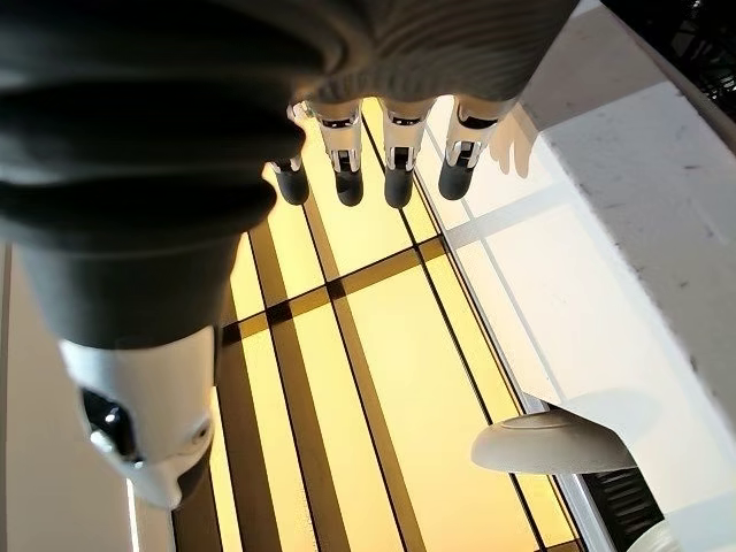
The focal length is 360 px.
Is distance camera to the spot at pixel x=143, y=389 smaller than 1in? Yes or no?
no
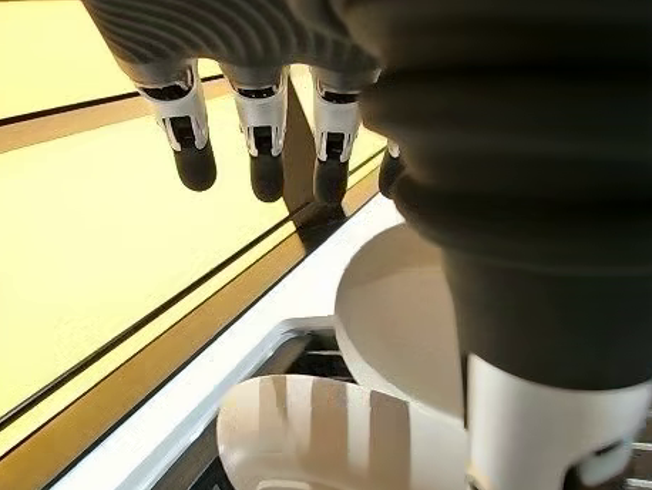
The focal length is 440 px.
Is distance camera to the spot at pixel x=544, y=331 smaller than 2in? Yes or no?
no
